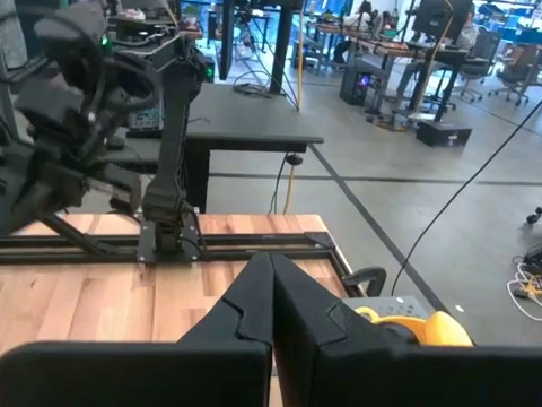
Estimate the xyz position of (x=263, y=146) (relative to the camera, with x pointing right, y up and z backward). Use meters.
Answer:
(-0.024, 0.171, -1.104)

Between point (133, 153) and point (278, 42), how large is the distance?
73.5 cm

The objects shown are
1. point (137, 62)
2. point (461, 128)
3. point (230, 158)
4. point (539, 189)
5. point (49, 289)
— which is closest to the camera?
point (137, 62)

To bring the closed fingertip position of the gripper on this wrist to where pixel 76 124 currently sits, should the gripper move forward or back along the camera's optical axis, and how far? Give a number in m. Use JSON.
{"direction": "forward", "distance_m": 0.215}

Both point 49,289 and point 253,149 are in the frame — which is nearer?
point 49,289

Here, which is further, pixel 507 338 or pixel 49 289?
pixel 507 338

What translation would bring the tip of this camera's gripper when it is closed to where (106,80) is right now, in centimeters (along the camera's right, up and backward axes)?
(-17.2, 14.7, -25.8)

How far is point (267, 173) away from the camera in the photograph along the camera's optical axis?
3234 mm

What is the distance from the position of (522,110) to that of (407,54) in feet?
8.574

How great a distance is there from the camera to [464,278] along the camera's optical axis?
2.335m

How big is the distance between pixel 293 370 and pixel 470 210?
3440 millimetres

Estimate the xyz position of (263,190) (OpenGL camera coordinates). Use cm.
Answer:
(-6.5, 10.4, -296.1)

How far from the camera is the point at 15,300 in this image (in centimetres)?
61.6

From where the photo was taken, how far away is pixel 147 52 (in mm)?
508

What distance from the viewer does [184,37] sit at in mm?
593

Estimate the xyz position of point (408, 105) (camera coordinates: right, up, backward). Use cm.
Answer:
(175.0, 125.5, -486.3)

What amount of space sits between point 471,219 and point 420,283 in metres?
1.079

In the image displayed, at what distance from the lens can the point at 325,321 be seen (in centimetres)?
6.7

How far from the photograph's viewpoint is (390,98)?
197.76 inches

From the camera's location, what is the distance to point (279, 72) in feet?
4.838

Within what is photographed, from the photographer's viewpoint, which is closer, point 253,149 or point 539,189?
point 253,149

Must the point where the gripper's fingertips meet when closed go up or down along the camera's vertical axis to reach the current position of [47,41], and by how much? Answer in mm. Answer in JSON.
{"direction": "up", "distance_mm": 170}

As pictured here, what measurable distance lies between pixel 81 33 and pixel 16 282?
0.541m

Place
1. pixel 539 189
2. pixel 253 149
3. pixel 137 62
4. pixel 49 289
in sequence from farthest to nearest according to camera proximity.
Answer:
pixel 539 189
pixel 253 149
pixel 49 289
pixel 137 62

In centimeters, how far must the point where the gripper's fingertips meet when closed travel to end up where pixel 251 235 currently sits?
76.1

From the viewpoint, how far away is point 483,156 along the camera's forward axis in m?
4.284

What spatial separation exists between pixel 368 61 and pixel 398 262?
12.433ft
